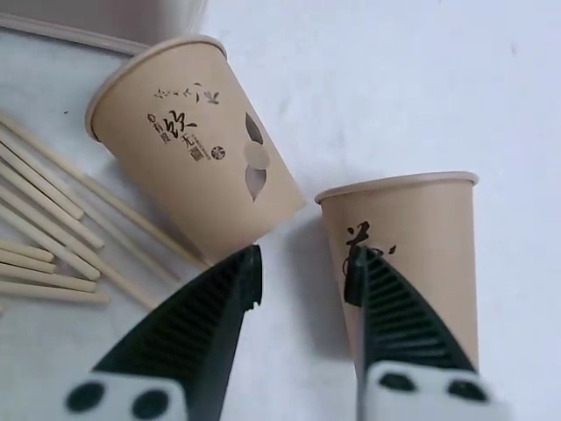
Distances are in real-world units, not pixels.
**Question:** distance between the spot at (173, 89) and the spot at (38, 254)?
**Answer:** 4.6 in

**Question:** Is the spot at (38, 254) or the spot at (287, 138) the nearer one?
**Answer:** the spot at (38, 254)

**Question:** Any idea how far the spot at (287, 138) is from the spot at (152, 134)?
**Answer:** 3.9 in

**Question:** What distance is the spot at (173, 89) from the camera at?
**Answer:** 5.9 in

